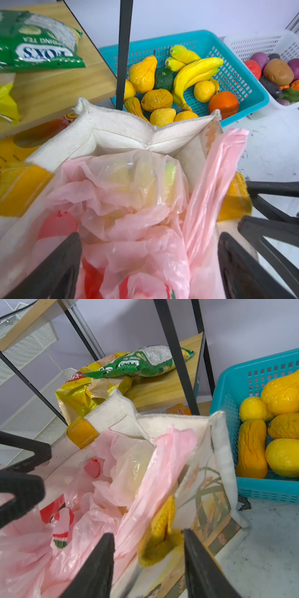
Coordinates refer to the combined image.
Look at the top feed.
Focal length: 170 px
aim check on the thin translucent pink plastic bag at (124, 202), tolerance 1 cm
No

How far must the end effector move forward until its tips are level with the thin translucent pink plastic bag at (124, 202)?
About 5.4 cm, forward only.

